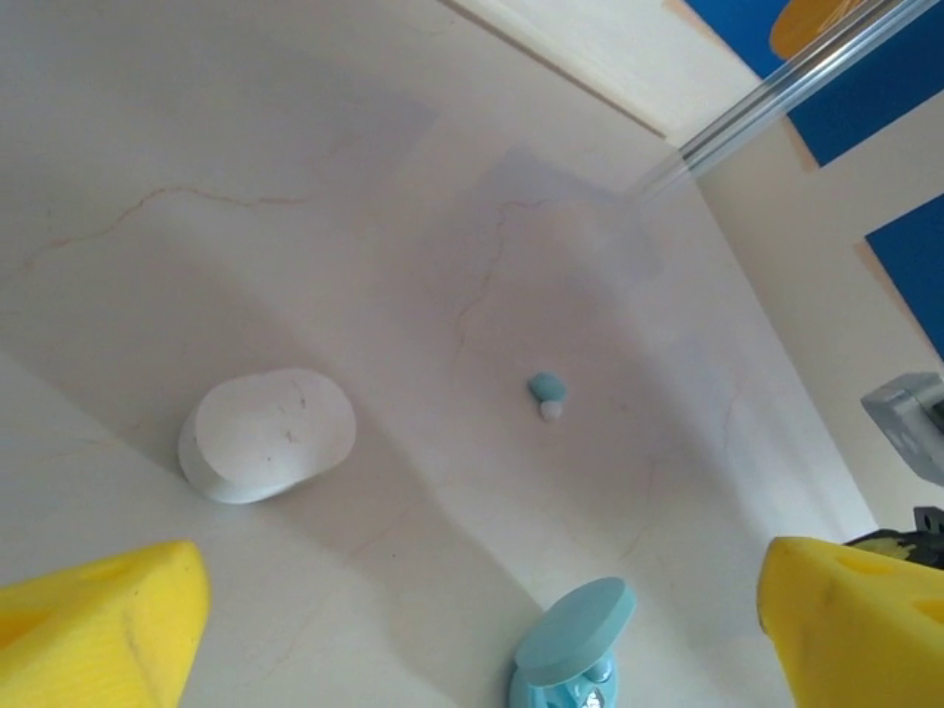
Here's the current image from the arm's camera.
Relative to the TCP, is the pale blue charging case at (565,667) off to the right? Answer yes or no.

Yes

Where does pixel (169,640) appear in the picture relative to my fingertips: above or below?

Below

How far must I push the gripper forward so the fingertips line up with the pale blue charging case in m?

0.063 metres

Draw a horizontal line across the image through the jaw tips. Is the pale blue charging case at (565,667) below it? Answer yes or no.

Yes

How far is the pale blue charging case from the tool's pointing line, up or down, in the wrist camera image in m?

0.112 metres down

